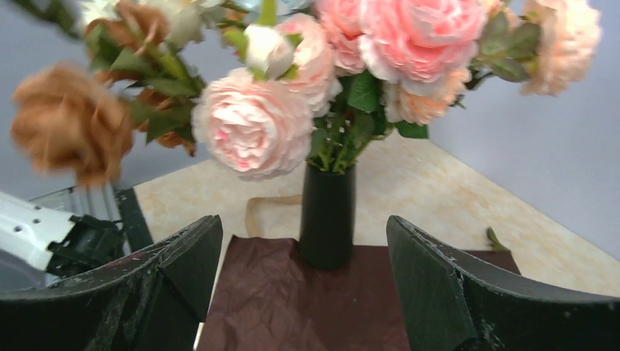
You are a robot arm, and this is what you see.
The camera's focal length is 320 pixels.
Query: How far forward until the jaws are level with the slim black vase at [327, 216]? A rough figure will do.
Result: 18 centimeters
Query: Is the slim black vase at [327, 216] to the gripper's left or to its right?
Result: right
